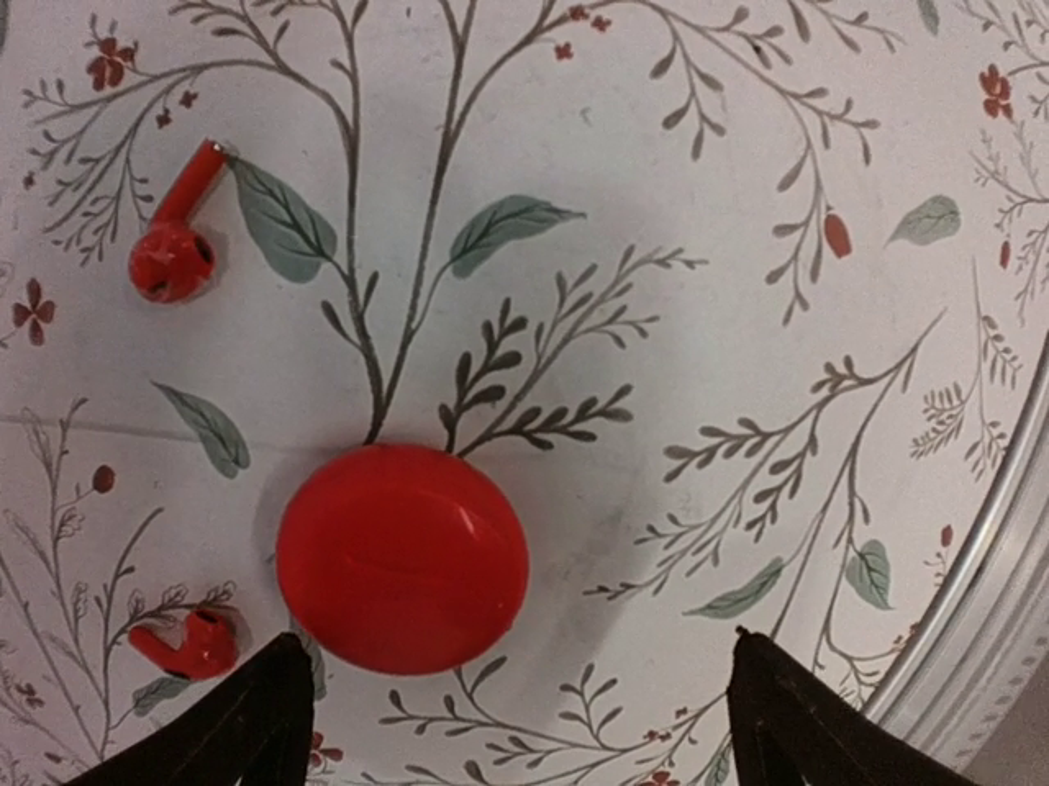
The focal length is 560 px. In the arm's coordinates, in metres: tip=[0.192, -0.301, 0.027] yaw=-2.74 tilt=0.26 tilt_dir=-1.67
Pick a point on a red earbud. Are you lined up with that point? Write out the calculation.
Red earbud: at (205, 655)
Going straight down, the gripper lands at: (515, 638)
Gap right in the picture ≈ -0.070 m
Gap up in the picture ≈ -0.011 m
Picture right, in the arm's axes = (cos(yaw), sin(yaw)) = (cos(-2.74), sin(-2.74)) = (-0.920, -0.391)
Picture up, in the arm's axes = (-sin(yaw), cos(yaw)) = (0.391, -0.920)
Move = gap right * picture right + gap up * picture up = -0.070 * (-0.920, -0.391) + (-0.011) * (0.391, -0.920) = (0.060, 0.037) m
New position = tip + move = (0.192, -0.301) + (0.060, 0.037) = (0.252, -0.264) m
Distance to move = sqrt(0.060^2 + 0.037^2) = 0.070 m
Lined up (within 0.02 m)? 0.070 >= 0.02, so no
